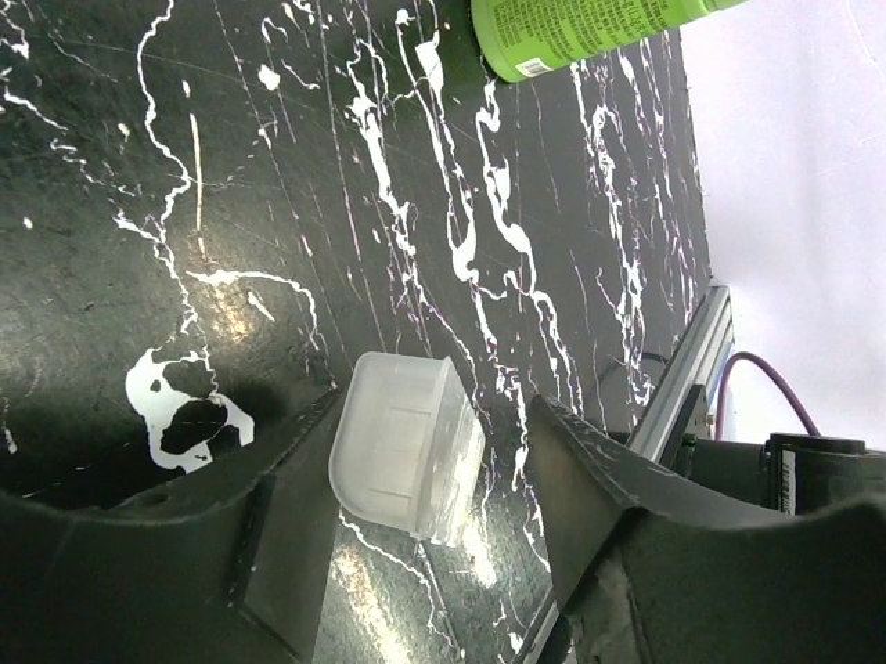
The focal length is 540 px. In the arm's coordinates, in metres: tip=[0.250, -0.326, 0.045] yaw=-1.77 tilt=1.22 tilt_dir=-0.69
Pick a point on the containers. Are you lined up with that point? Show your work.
Containers: at (402, 450)
Spot straight below the gripper: (438, 406)
Error right in the image: about -0.017 m
Error up in the image: about -0.011 m
Image right, in the arm's axes = (cos(yaw), sin(yaw)) = (cos(-1.77), sin(-1.77)) = (-0.198, -0.980)
Image up, in the arm's axes = (-sin(yaw), cos(yaw)) = (0.980, -0.198)
Move = error right * image right + error up * image up = -0.017 * (-0.198, -0.980) + (-0.011) * (0.980, -0.198) = (-0.007, 0.019) m
Goal = tip + move = (0.250, -0.326) + (-0.007, 0.019) = (0.243, -0.307) m
Length of the move = sqrt((-0.007)^2 + 0.019^2) = 0.02025 m
Lined up (within 0.02 m)? 0.02025 >= 0.02, so no
